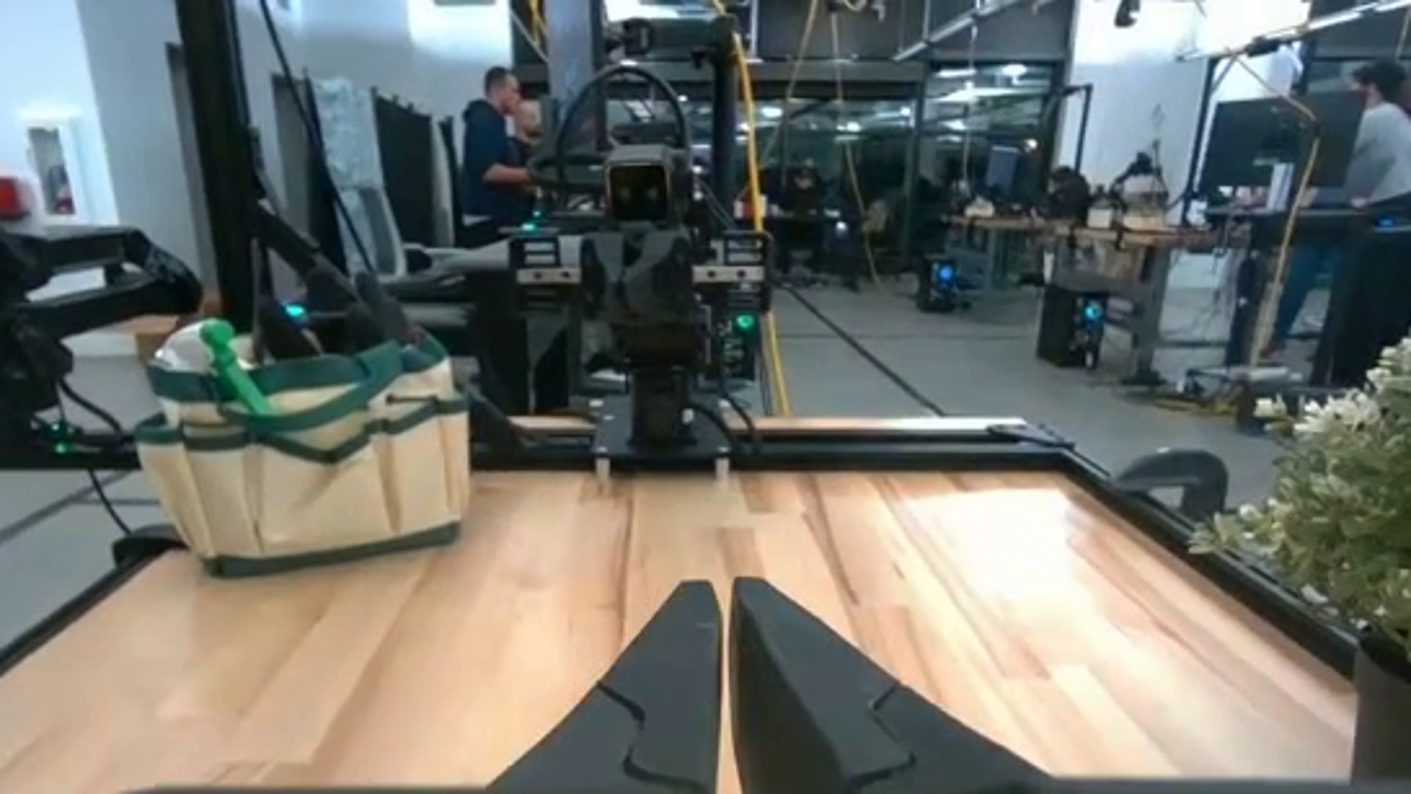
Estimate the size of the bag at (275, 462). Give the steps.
Actual size ≈ 19.8 cm
Opposite edges: (148, 475), (465, 445)
Apparent size = √((465 − 148)² + (475 − 445)²) = 318 px
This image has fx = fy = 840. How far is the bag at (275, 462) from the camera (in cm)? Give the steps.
Depth = focal length × actual size / apparent size = 840 × 19.8 / 318 = 52.3 cm
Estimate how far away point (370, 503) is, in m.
0.558
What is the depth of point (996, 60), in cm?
546.6
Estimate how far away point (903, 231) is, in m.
6.135
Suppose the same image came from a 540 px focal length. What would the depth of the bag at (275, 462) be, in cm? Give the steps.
Depth = focal length × actual size / apparent size = 540 × 19.8 / 318 = 33.6 cm
